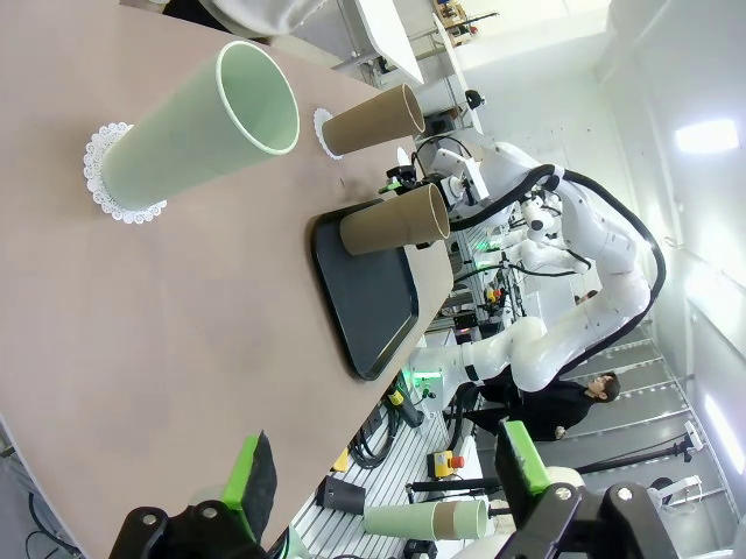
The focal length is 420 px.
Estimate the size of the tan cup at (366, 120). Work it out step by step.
Real size ≈ 16.7 cm
Edges: (323, 133), (419, 106)
Size in the image = √((419 − 323)² + (133 − 106)²) = 100 px
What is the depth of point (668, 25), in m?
2.040
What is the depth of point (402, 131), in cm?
63.5
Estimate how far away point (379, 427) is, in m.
0.955
